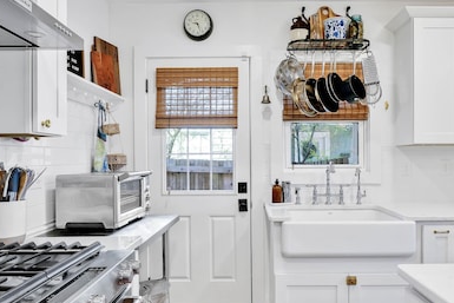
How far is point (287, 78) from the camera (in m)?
3.06
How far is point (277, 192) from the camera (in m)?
3.16
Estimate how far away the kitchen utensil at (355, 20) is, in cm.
304.9
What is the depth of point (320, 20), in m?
3.15
